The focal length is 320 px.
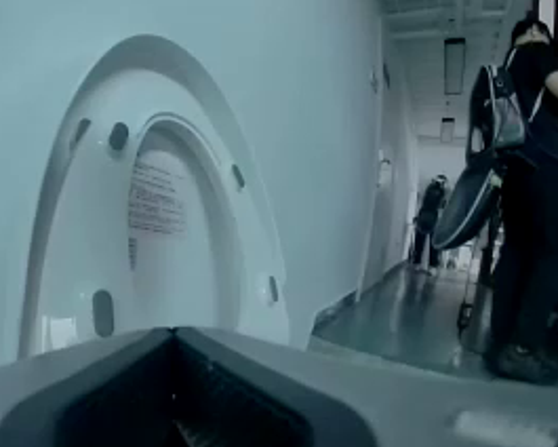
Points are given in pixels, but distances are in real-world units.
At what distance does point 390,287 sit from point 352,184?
1683 mm

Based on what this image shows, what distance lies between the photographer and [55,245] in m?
0.204

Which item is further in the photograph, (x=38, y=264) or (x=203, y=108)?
(x=203, y=108)

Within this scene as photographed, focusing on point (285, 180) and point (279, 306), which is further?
point (285, 180)

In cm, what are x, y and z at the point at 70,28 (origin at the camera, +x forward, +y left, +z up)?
(30.1, 25.8, 25.6)

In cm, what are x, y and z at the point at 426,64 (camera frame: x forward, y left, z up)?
(326.7, -168.3, 160.6)

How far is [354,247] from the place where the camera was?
2004mm

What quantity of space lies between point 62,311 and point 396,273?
4.268 meters

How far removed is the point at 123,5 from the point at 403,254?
5.063m

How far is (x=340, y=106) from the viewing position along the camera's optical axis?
56.78 inches

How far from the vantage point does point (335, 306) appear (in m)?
1.800

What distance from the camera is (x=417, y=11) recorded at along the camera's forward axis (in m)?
2.486

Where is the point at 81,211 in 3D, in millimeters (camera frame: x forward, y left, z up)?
(231, 162, 5)

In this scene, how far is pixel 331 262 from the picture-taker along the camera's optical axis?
61.76 inches

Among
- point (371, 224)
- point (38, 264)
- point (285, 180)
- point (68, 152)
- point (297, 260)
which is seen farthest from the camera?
point (371, 224)

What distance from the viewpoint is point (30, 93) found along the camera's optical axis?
272 millimetres

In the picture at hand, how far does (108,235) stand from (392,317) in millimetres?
2135

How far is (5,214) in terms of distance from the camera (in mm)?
274

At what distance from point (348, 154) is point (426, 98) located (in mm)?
3104

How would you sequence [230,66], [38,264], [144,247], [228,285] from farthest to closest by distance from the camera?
[230,66]
[228,285]
[144,247]
[38,264]

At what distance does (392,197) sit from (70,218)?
327.9 cm

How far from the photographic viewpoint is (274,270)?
0.497 meters

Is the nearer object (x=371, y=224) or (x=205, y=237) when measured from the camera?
(x=205, y=237)
